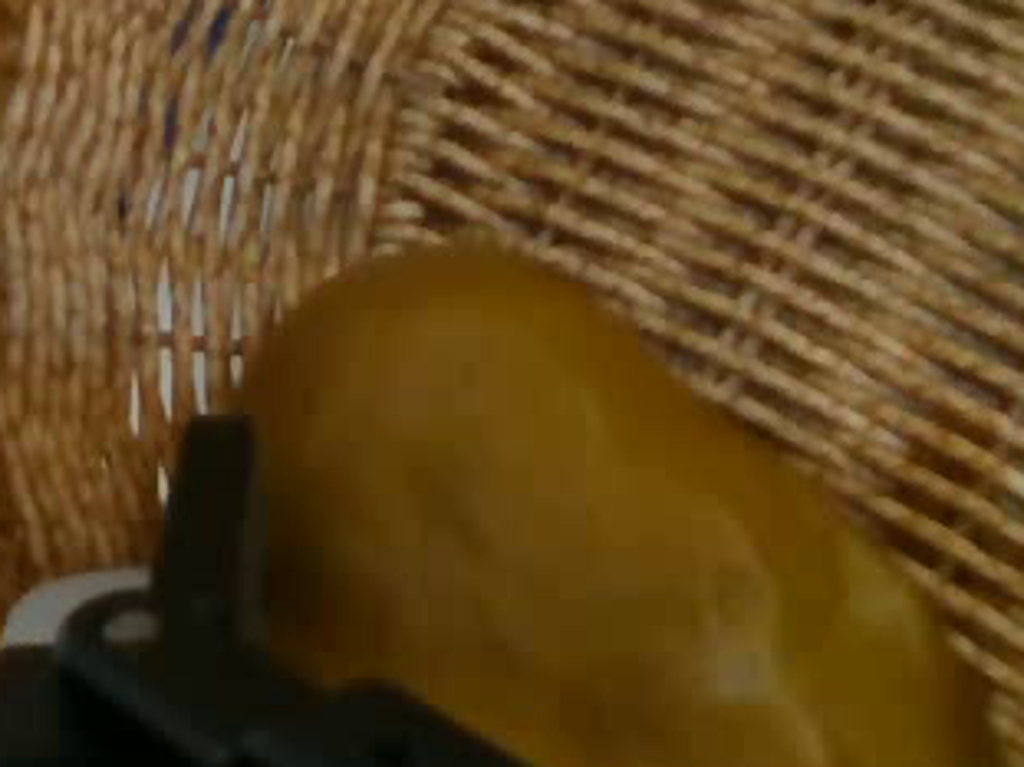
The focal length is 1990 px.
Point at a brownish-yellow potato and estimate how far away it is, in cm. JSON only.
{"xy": [525, 534], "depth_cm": 19.5}
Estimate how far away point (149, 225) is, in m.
0.243
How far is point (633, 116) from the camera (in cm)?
25.1
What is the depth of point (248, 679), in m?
0.123
